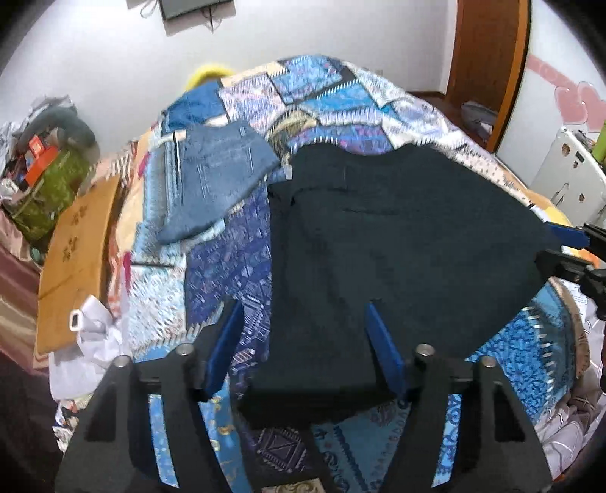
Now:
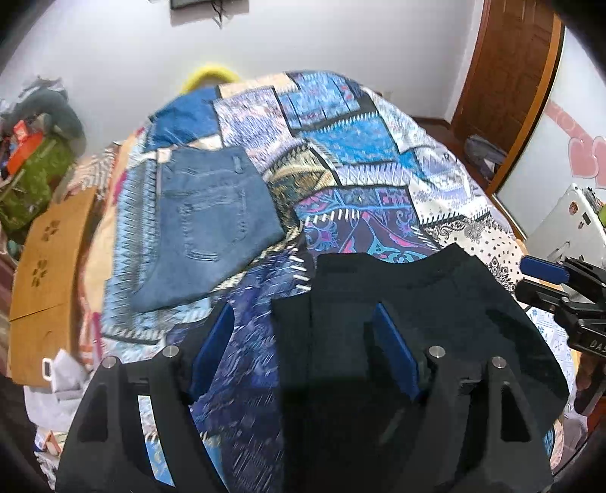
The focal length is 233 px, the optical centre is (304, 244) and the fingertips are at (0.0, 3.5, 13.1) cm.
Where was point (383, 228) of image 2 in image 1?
[360, 151]
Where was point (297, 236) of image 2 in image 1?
[289, 157]
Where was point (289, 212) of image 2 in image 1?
[283, 148]
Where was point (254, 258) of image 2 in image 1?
[258, 181]
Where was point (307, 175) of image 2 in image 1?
[296, 124]
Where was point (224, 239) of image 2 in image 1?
[235, 180]
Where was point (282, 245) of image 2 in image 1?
[279, 167]
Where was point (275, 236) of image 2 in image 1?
[273, 164]
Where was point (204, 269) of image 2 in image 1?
[220, 202]
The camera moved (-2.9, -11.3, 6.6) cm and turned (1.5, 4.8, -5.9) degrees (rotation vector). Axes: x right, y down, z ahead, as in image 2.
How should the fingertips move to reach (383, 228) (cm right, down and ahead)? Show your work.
Match in image 1: (360, 151)
Lens distortion: too large to triangulate
Estimated depth: about 30.3 cm
Right of the camera: about 10.8 cm
Down from the camera: about -2.2 cm
Offset = (right, down, depth) - fingertips = (10.8, -2.2, 30.3) - (0.0, 3.5, 13.1) = (10.8, -5.7, 17.2) cm
Between the fingers? no
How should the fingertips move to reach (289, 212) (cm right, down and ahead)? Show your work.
Match in image 1: (283, 148)
Lens distortion: too large to triangulate
Estimated depth: about 29.9 cm
Right of the camera: about -1.8 cm
Down from the camera: about -4.2 cm
Offset = (right, down, depth) - fingertips = (-1.8, -4.2, 29.9) - (0.0, 3.5, 13.1) = (-1.8, -7.7, 16.8) cm
Between the fingers? no
